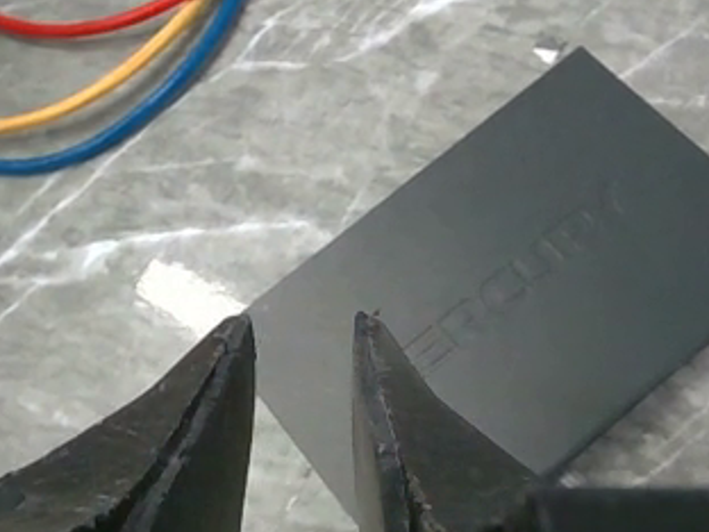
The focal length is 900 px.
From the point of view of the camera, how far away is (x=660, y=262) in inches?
10.85

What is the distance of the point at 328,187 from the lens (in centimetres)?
33.0

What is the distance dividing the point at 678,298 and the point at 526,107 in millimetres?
80

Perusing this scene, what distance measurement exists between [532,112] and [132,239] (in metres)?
0.153

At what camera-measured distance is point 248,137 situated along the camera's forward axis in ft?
1.125

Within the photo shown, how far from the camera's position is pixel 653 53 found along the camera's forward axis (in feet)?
1.082

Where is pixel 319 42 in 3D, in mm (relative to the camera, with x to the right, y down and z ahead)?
(-14, -89, 354)

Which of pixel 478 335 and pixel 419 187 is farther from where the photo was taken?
pixel 419 187

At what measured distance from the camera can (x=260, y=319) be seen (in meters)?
0.288

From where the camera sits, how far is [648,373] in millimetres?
265

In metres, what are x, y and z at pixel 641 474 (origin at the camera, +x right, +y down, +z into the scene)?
(0.088, 0.064, 0.279)

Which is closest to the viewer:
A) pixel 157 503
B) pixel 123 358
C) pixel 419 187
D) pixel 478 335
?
pixel 157 503

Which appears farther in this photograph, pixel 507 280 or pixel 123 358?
pixel 123 358

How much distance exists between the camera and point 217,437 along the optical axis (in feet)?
0.369

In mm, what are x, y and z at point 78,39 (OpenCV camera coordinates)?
(-117, -96, 373)

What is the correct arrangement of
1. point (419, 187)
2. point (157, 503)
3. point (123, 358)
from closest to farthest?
point (157, 503) < point (419, 187) < point (123, 358)

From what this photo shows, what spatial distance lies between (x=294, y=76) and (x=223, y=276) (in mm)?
86

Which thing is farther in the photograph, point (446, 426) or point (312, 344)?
point (312, 344)

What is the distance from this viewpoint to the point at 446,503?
0.249 ft

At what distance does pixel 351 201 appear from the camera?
32.7 centimetres

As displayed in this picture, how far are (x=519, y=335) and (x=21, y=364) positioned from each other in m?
0.178

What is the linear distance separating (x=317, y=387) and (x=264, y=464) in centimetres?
3.8

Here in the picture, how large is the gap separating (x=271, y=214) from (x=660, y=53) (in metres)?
0.155
